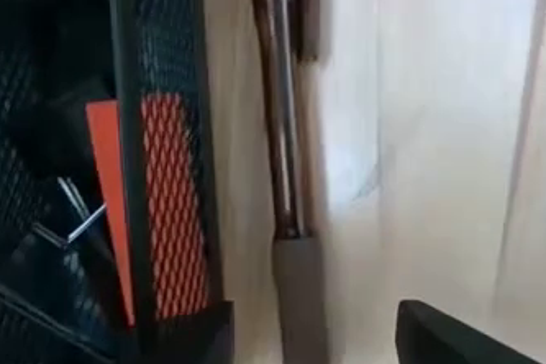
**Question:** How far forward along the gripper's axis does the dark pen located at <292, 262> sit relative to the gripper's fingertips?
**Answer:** 0.5 in

